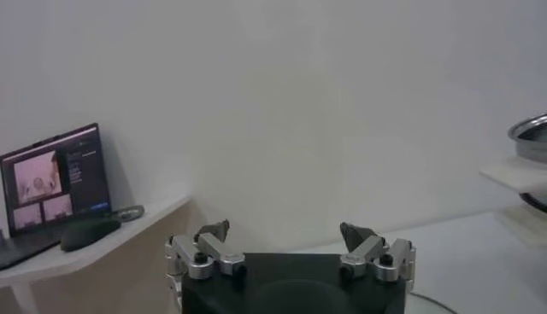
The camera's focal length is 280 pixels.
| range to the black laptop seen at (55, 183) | 78.9 centimeters. |
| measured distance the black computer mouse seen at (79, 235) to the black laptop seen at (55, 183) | 41.5 centimeters. |
